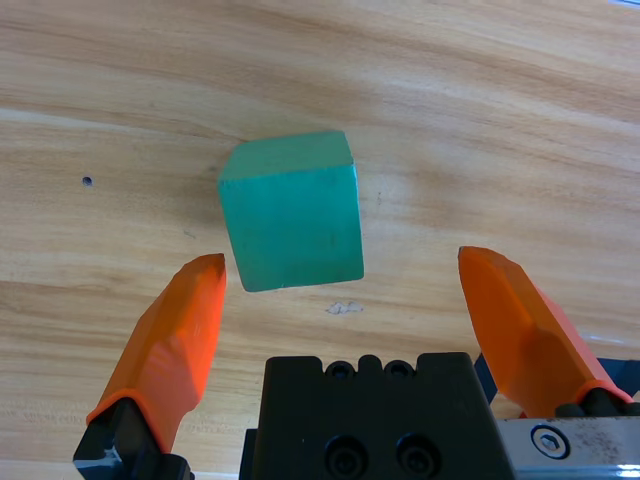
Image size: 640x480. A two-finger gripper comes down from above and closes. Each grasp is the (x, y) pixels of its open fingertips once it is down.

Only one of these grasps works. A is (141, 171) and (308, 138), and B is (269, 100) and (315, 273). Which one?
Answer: B

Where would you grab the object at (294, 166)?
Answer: [[213, 206], [382, 186]]

